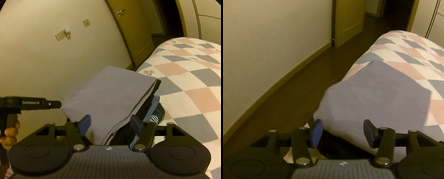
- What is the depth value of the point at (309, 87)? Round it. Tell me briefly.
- It's roughly 5 feet from the lens.
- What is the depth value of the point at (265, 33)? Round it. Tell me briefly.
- It's roughly 4 feet from the lens.
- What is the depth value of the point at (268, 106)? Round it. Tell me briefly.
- It's roughly 4 feet from the lens.
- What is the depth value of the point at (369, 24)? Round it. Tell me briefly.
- It's roughly 9 feet from the lens.
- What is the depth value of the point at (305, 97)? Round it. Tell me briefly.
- It's roughly 5 feet from the lens.
